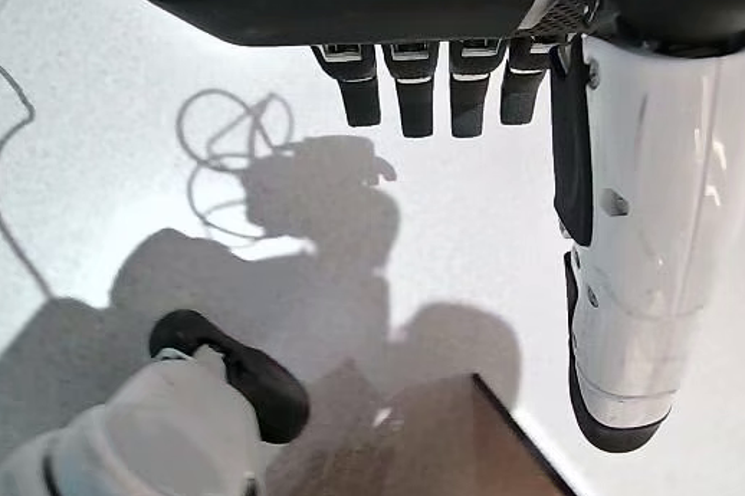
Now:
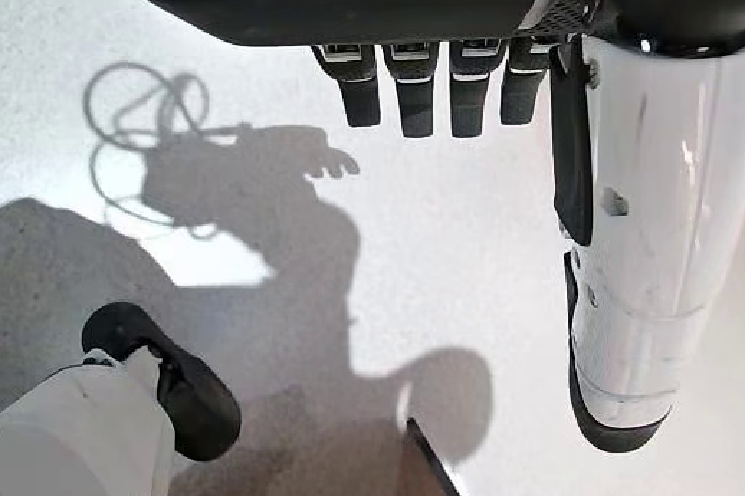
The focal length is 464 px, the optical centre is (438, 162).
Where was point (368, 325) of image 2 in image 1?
[415, 293]
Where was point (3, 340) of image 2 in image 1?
[84, 360]
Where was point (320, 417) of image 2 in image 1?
[386, 385]
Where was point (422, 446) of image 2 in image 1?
[488, 397]
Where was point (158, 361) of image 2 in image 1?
[221, 355]
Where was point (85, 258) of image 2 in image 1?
[138, 275]
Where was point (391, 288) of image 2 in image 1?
[430, 253]
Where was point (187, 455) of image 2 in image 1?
[268, 436]
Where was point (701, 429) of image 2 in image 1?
out of view
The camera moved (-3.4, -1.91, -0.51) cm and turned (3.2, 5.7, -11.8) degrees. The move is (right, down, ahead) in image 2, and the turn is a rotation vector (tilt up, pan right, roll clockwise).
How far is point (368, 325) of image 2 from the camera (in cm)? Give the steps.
Same point in image 1: (415, 293)
Lens distortion: small
With the camera's turn undone = (415, 293) rotated by (-3.2, -5.7, 11.8) degrees = (338, 311)
Disparity in x = 338 - 368 = -30 px
Pixels from centre = 338 - 438 = -100 px
Depth = (focal length * move right - pixels from centre * move ahead) / disparity = (464 * (-3.4) - (-100) * (-0.51)) / (-30) = (-1577.6 - 51) / (-30) = -1628.6 / (-30) = 54.3 cm
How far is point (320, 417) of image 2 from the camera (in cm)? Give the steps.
Same point in image 1: (386, 385)
Lens distortion: small
With the camera's turn undone = (386, 385) rotated by (-3.2, -5.7, 11.8) degrees = (287, 402)
Disparity in x = 287 - 320 = -33 px
Pixels from centre = 287 - 438 = -151 px
Depth = (focal length * move right - pixels from centre * move ahead) / disparity = (464 * (-3.4) - (-151) * (-0.51)) / (-33) = (-1577.6 - 77.01) / (-33) = -1654.61 / (-33) = 50.1 cm
